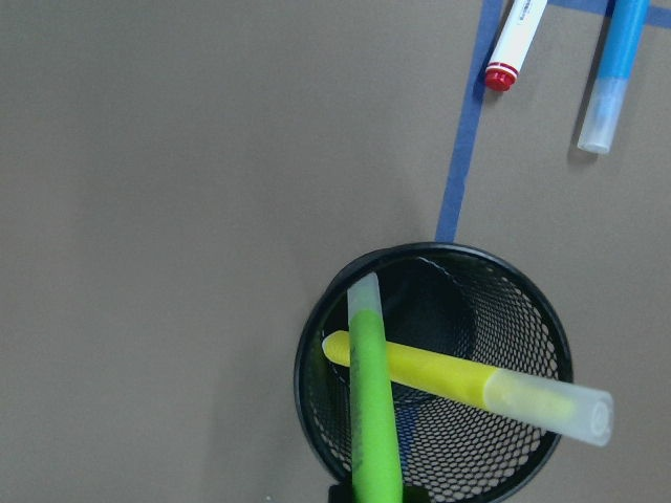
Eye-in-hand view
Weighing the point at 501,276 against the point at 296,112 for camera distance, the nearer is the point at 501,276.
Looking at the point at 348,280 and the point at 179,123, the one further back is the point at 179,123.
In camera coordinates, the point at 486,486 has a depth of 16.6 centimeters.
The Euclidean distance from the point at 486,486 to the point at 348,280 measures 8.5 centimeters.
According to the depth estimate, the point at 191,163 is 24.9 centimeters from the camera.
